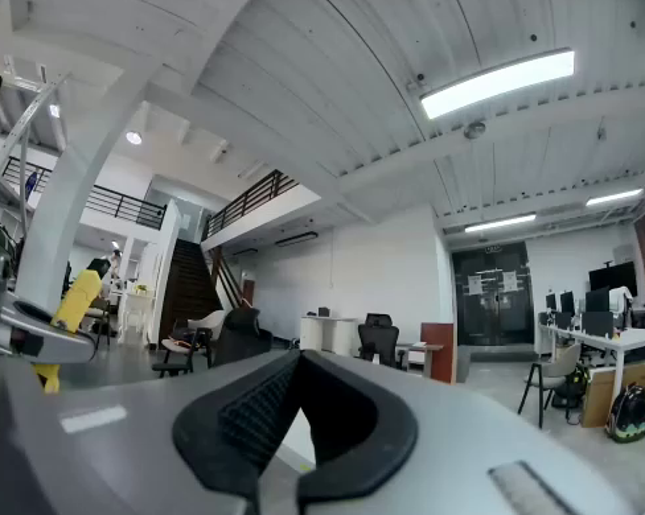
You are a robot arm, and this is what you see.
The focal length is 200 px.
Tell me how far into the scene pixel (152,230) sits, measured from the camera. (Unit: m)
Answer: 5.04 meters.
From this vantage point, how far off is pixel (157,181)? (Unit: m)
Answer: 5.67 meters.
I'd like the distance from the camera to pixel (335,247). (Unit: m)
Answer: 4.01 meters.
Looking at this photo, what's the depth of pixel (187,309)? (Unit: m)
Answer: 3.58 meters.
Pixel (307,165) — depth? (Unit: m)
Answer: 2.15 meters.
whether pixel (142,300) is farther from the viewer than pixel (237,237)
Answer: Nope.
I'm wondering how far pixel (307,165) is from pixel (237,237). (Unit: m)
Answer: 2.89 meters.
